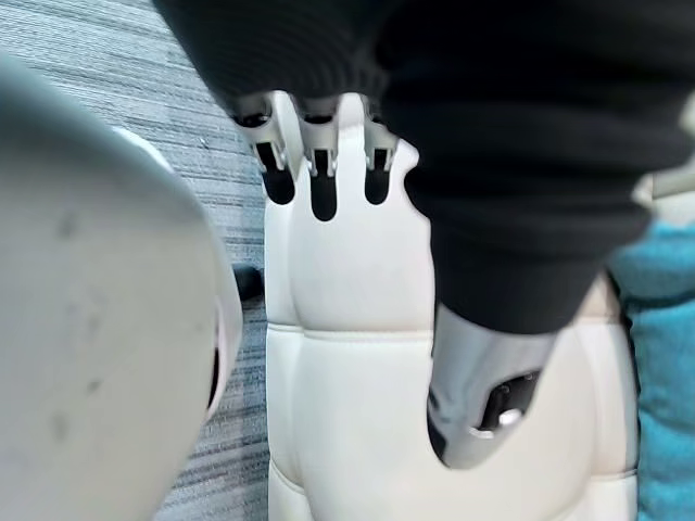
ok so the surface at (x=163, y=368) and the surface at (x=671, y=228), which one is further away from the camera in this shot The surface at (x=671, y=228).
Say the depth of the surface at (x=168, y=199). Around 6 inches.
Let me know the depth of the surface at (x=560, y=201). Around 2 inches.
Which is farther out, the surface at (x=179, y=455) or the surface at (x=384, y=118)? The surface at (x=179, y=455).
